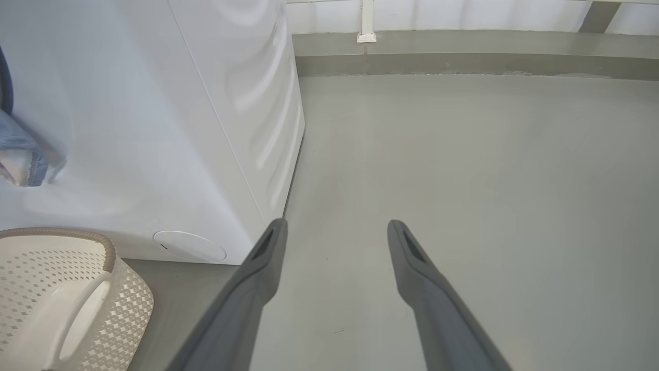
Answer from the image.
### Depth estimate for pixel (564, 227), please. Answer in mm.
425

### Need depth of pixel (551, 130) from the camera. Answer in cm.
59.7

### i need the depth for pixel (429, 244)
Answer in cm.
42.8

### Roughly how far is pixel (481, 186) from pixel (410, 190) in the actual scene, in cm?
13.9

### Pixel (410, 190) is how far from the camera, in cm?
50.9

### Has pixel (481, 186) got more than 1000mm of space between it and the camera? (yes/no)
No

